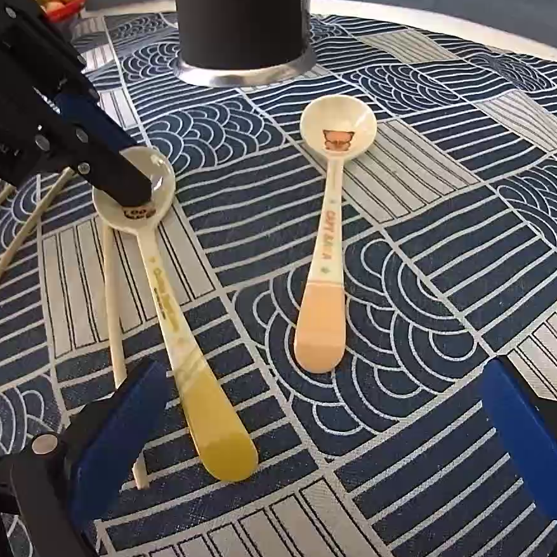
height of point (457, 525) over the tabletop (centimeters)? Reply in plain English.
It's 0.0 centimetres up.
